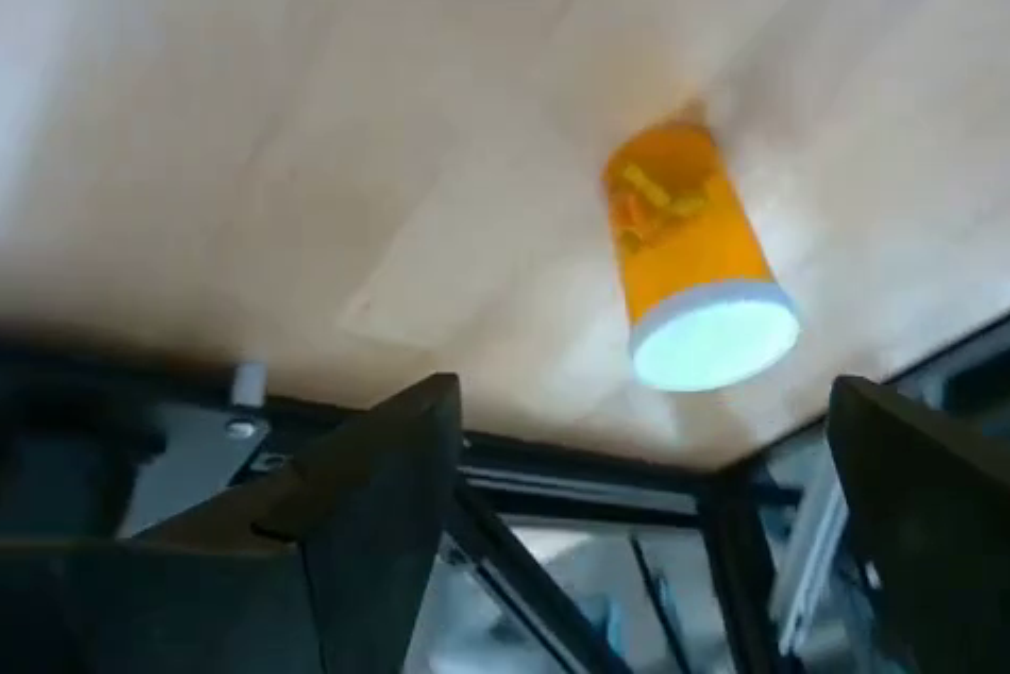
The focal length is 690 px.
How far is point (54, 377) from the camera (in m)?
0.232
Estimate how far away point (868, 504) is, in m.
0.092
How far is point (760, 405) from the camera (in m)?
0.380
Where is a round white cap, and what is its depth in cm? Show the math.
Pixel: (717, 332)
Opposite edges: (631, 362), (793, 308)
Size in the image = √((793 − 631)² + (362 − 308)²) = 171 px
True size ≈ 4.3 cm
Depth = focal length × true size / size in the image = 690 × 4.3 / 171 = 17.4 cm
